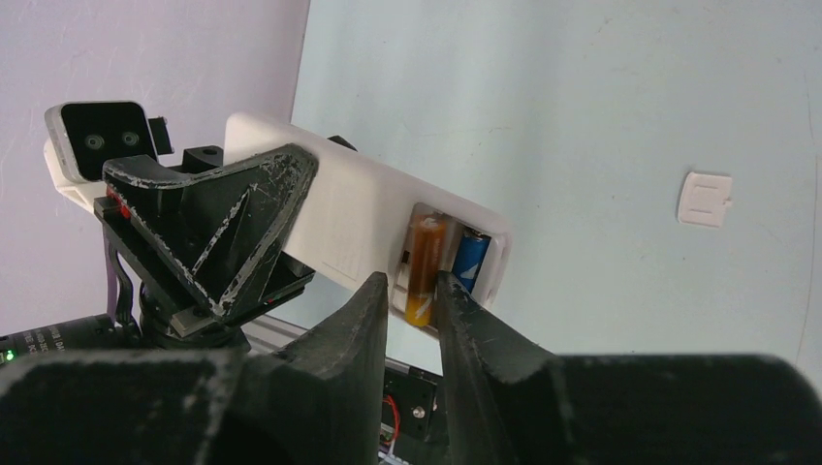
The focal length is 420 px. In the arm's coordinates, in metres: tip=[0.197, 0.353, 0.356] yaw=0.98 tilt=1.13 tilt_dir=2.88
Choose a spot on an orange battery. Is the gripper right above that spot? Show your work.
Orange battery: at (426, 266)
Where the gripper would land: (413, 282)
Error right in the picture: about 0.007 m
Error up in the picture: about 0.005 m
Picture right, in the arm's axes = (cos(yaw), sin(yaw)) = (cos(0.98), sin(0.98)) = (0.557, 0.830)
Picture up, in the arm's axes = (-sin(yaw), cos(yaw)) = (-0.830, 0.557)
Move = error right * picture right + error up * picture up = 0.007 * (0.557, 0.830) + 0.005 * (-0.830, 0.557) = (0.000, 0.009) m
New position = tip + move = (0.197, 0.353) + (0.000, 0.009) = (0.197, 0.362) m
Distance to move = sqrt(0.000^2 + 0.009^2) = 0.009 m
Lined up (within 0.02 m)? 0.009 < 0.02, so yes
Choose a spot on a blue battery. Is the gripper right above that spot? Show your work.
Blue battery: at (471, 258)
Where the gripper would land: (413, 282)
Error right in the picture: about 0.022 m
Error up in the picture: about 0.007 m
Picture right, in the arm's axes = (cos(yaw), sin(yaw)) = (cos(0.98), sin(0.98)) = (0.557, 0.830)
Picture up, in the arm's axes = (-sin(yaw), cos(yaw)) = (-0.830, 0.557)
Move = error right * picture right + error up * picture up = 0.022 * (0.557, 0.830) + 0.007 * (-0.830, 0.557) = (0.006, 0.022) m
New position = tip + move = (0.197, 0.353) + (0.006, 0.022) = (0.203, 0.375) m
Distance to move = sqrt(0.006^2 + 0.022^2) = 0.023 m
Lined up (within 0.02 m)? 0.023 >= 0.02, so no
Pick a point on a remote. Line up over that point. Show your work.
Remote: at (339, 208)
Where the gripper would land: (413, 282)
Error right in the picture: about -0.027 m
Error up in the picture: about 0.028 m
Picture right, in the arm's axes = (cos(yaw), sin(yaw)) = (cos(0.98), sin(0.98)) = (0.557, 0.830)
Picture up, in the arm's axes = (-sin(yaw), cos(yaw)) = (-0.830, 0.557)
Move = error right * picture right + error up * picture up = -0.027 * (0.557, 0.830) + 0.028 * (-0.830, 0.557) = (-0.038, -0.007) m
New position = tip + move = (0.197, 0.353) + (-0.038, -0.007) = (0.159, 0.346) m
Distance to move = sqrt((-0.038)^2 + (-0.007)^2) = 0.039 m
Already lined up (within 0.02 m)? 0.039 >= 0.02, so no
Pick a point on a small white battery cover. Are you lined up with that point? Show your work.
Small white battery cover: at (705, 199)
Where the gripper would land: (413, 282)
Error right in the picture: about 0.094 m
Error up in the picture: about 0.084 m
Picture right, in the arm's axes = (cos(yaw), sin(yaw)) = (cos(0.98), sin(0.98)) = (0.557, 0.830)
Picture up, in the arm's axes = (-sin(yaw), cos(yaw)) = (-0.830, 0.557)
Move = error right * picture right + error up * picture up = 0.094 * (0.557, 0.830) + 0.084 * (-0.830, 0.557) = (-0.017, 0.125) m
New position = tip + move = (0.197, 0.353) + (-0.017, 0.125) = (0.180, 0.478) m
Distance to move = sqrt((-0.017)^2 + 0.125^2) = 0.126 m
Lined up (within 0.02 m)? 0.126 >= 0.02, so no
